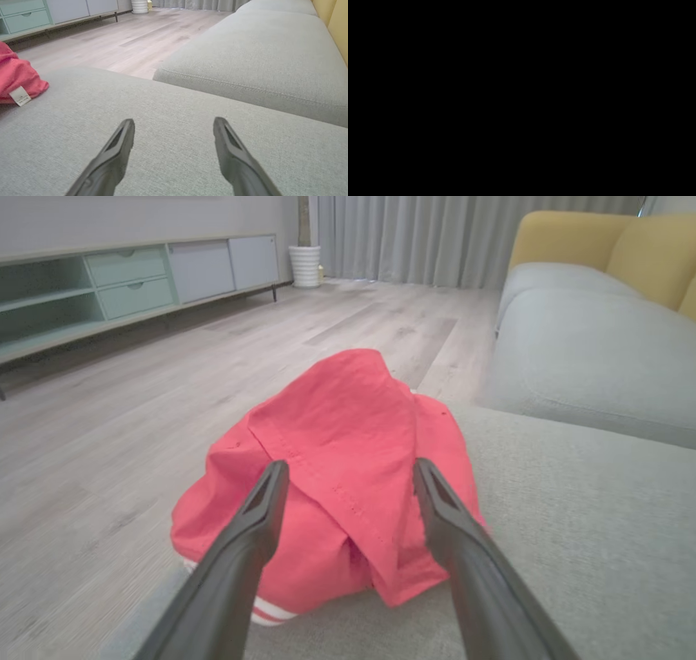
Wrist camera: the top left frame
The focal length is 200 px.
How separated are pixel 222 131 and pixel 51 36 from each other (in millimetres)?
2759

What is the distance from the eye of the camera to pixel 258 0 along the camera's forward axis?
188.9cm

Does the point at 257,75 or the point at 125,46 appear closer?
the point at 257,75

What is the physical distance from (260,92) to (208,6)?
3.585 metres

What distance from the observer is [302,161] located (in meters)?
0.234

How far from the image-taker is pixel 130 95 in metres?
0.386

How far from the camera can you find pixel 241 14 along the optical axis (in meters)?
1.186

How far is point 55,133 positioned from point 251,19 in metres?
1.047

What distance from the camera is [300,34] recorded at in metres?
0.782

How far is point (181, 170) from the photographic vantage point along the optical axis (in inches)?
8.76

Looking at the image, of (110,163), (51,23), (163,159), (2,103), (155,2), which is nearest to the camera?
(110,163)

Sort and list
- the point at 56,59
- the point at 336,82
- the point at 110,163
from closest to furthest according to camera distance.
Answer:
the point at 110,163 → the point at 336,82 → the point at 56,59

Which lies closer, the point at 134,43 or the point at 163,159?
the point at 163,159

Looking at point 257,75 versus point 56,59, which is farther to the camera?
point 56,59

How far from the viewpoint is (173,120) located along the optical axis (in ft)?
1.003

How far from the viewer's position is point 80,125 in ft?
0.992

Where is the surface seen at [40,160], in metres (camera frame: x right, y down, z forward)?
(-0.174, 0.082, 0.245)

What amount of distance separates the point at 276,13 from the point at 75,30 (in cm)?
238.2

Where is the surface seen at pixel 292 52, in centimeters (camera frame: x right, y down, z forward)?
(36.3, -13.9, 60.6)

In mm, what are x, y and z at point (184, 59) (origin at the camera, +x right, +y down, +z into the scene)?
(34, -120, 619)

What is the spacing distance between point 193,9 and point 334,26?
9.888 ft

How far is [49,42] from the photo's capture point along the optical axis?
2110mm
